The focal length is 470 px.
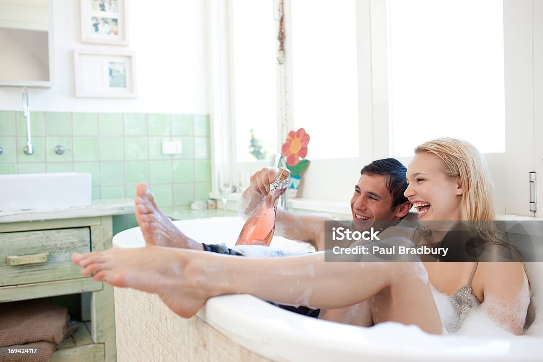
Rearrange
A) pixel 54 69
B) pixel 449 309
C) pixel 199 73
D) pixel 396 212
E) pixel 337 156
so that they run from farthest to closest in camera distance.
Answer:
pixel 199 73, pixel 54 69, pixel 337 156, pixel 396 212, pixel 449 309

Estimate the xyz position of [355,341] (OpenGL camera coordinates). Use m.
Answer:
(0.11, -0.21, -0.60)

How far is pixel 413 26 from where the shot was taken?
158 cm

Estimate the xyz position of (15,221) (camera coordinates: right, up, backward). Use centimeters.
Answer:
(-108, -17, -197)

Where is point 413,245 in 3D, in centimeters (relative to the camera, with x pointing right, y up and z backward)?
(28, -13, -94)

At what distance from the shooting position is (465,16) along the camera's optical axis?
4.53 feet

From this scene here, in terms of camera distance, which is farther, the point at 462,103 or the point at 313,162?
the point at 313,162

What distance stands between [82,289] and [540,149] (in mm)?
1861

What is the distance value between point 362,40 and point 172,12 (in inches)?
61.4

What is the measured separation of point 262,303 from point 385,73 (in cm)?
117

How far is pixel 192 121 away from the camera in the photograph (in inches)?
116

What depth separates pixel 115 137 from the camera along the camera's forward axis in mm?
2725

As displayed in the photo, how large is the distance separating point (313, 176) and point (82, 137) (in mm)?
1374

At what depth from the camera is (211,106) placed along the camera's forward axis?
9.64ft

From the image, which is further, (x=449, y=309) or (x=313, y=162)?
(x=313, y=162)

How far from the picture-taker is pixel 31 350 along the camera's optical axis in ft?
6.15

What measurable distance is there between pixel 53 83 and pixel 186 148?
832 millimetres

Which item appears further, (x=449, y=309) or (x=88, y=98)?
(x=88, y=98)

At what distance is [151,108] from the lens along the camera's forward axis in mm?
2814

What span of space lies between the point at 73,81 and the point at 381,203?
6.51 ft

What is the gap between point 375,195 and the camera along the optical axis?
1.41m

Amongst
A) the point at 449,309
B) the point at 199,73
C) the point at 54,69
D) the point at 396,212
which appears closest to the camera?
the point at 449,309

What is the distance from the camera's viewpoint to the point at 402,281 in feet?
2.82
